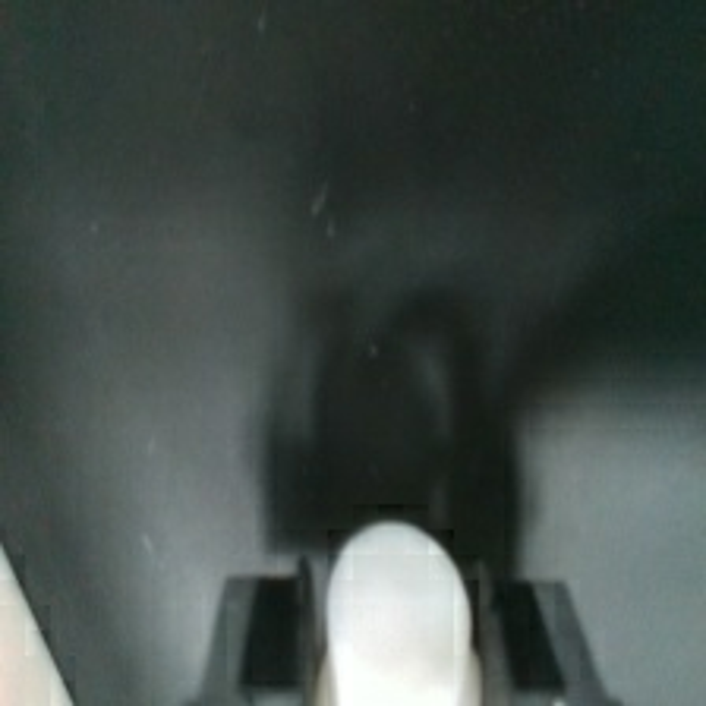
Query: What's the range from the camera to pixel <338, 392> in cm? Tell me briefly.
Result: 7.9 cm.
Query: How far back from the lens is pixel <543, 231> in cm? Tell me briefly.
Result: Pixel <543, 231> sits about 7.1 cm away.
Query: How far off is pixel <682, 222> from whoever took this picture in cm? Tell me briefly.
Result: It's 7.1 cm away.
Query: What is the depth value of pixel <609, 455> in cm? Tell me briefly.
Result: About 8.0 cm from the camera.
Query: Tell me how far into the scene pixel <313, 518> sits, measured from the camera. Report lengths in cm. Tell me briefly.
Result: Maybe 8.5 cm.
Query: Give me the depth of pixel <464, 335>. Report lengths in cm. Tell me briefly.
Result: It's roughly 7.6 cm from the lens.
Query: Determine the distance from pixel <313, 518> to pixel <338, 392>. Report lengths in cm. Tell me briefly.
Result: Estimated: 1.5 cm.
